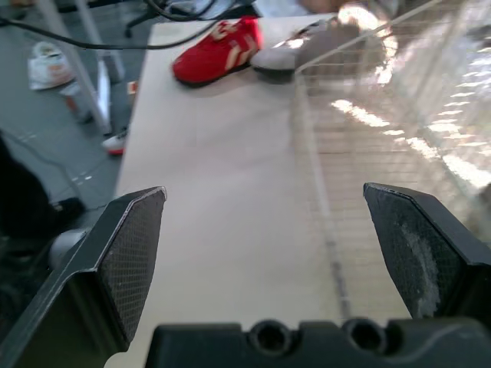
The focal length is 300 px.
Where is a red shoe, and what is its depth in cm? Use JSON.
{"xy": [224, 53], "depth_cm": 45.7}
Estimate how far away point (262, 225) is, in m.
0.308
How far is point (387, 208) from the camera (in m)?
0.088
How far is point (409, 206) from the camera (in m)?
0.076
